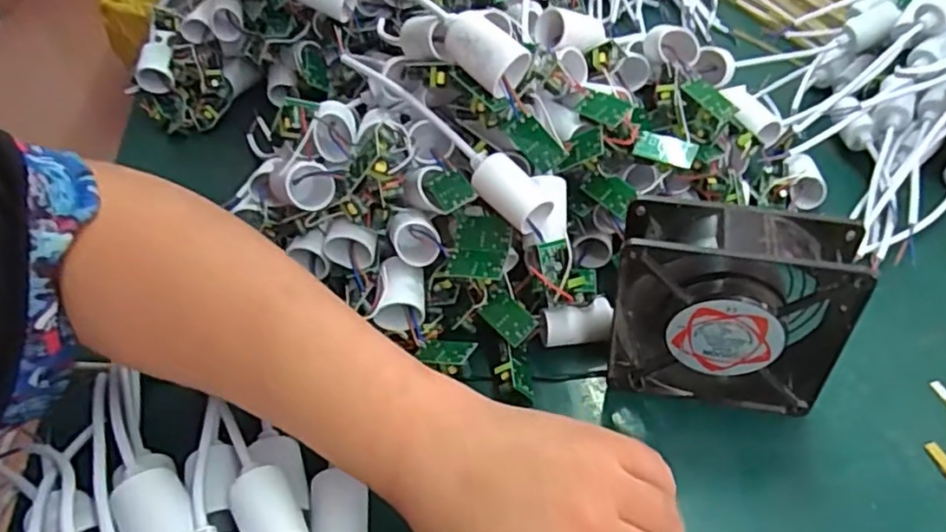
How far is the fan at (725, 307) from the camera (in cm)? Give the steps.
Edge pixels: (620, 251), (874, 288)
Actual span: about 14.1 cm
Span in the image = sqrt((874 - 620)^2 + (288 - 251)^2) = 257 px
Focal length: about 650 px
Distance from the camera = focal length * actual span / span in the image = 650 * 14.1 / 257 = 35.7 cm
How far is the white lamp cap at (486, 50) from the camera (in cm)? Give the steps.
Edge pixels: (445, 20), (522, 81)
Actual span: about 5.6 cm
Span in the image = sqrt((522 - 445)^2 + (81 - 20)^2) = 98 px
Distance from the camera = focal length * actual span / span in the image = 650 * 5.6 / 98 = 37.1 cm
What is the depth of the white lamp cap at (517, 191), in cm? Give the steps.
Edge pixels: (474, 168), (551, 236)
Actual span: about 5.9 cm
Span in the image = sqrt((551 - 474)^2 + (236 - 168)^2) = 103 px
Distance from the camera = focal length * actual span / span in the image = 650 * 5.9 / 103 = 37.2 cm
